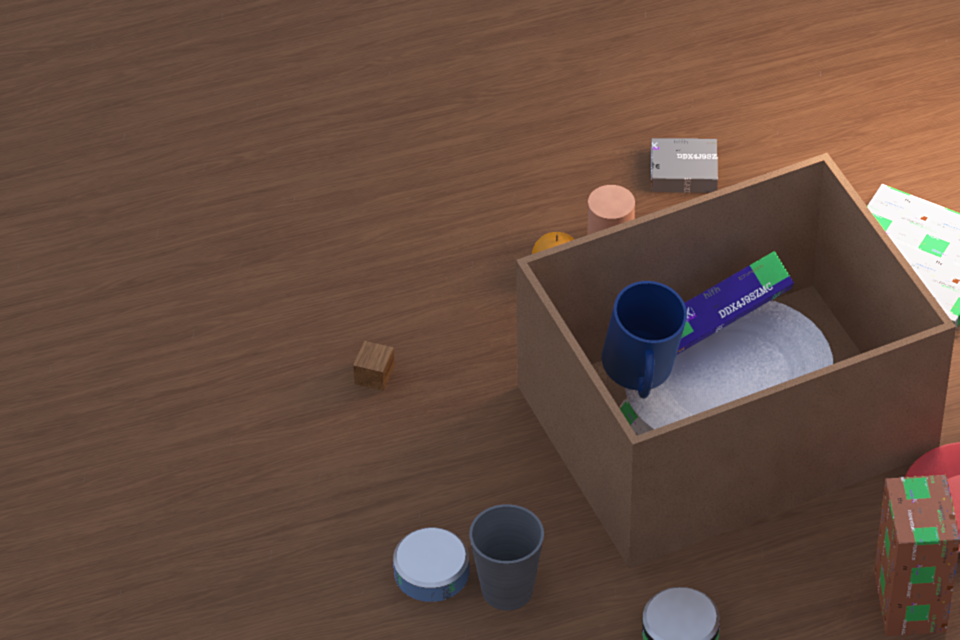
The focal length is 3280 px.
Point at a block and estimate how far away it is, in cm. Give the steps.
Pixel: (374, 365)
Edge pixels: (369, 387), (378, 344)
Size in the image = sqrt((378 - 369)^2 + (387 - 344)^2) = 44 px
Actual size: about 5.2 cm
Distance from the camera = focal length * actual size / size in the image = 3280 * 5.2 / 44 = 387.6 cm
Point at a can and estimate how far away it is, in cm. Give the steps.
Pixel: (431, 564)
Edge pixels: (394, 565), (468, 565)
Size in the image = 468 - 394 = 74 px
Actual size: about 8.3 cm
Distance from the camera = focal length * actual size / size in the image = 3280 * 8.3 / 74 = 367.9 cm
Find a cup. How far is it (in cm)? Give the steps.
Pixel: (507, 554)
Edge pixels: (493, 606), (511, 505)
Size in the image = sqrt((511 - 493)^2 + (606 - 505)^2) = 103 px
Actual size: about 11.7 cm
Distance from the camera = focal length * actual size / size in the image = 3280 * 11.7 / 103 = 372.6 cm
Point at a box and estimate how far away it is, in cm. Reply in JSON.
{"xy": [916, 555], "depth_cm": 353.0}
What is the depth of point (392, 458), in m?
3.82
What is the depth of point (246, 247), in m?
4.05
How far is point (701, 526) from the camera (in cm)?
370.9
